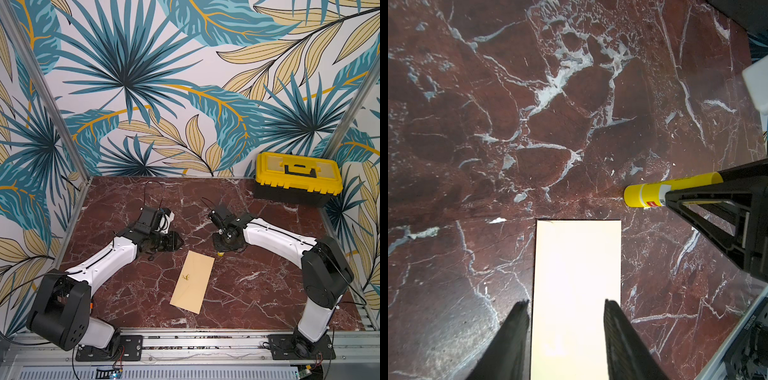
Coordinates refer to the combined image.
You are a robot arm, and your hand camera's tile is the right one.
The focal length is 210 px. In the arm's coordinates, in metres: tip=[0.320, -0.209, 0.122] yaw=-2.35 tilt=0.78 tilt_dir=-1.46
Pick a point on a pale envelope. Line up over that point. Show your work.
Pale envelope: pixel (577, 280)
Where the gripper would land: (500, 263)
Gap right in the picture: about 0.078 m
Gap up in the picture: about -0.024 m
Picture right, in the arm's axes = (cos(yaw), sin(yaw)) = (cos(-2.35), sin(-2.35)) = (-0.703, -0.711)
Picture up, in the arm's axes = (-sin(yaw), cos(yaw)) = (0.711, -0.703)
Move = gap right * picture right + gap up * picture up = 0.078 * (-0.703, -0.711) + (-0.024) * (0.711, -0.703) = (-0.072, -0.039) m
New position = tip + move = (0.320, -0.209) + (-0.072, -0.039) = (0.248, -0.248) m
Length of the move = sqrt((-0.072)^2 + (-0.039)^2) = 0.082 m
Already lined up (within 0.02 m)? 0.082 >= 0.02, so no
